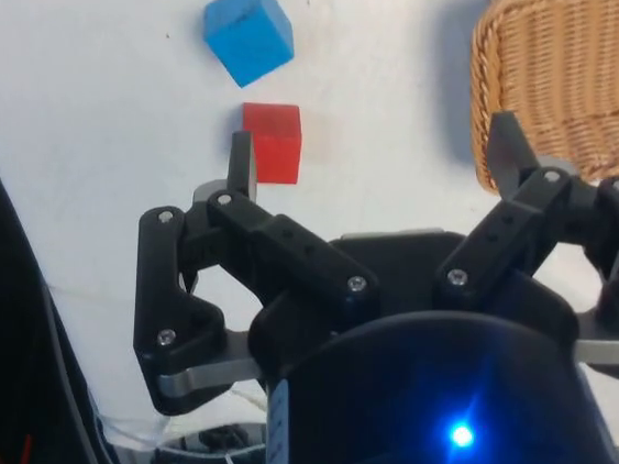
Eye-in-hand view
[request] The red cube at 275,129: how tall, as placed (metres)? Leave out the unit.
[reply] 0.050
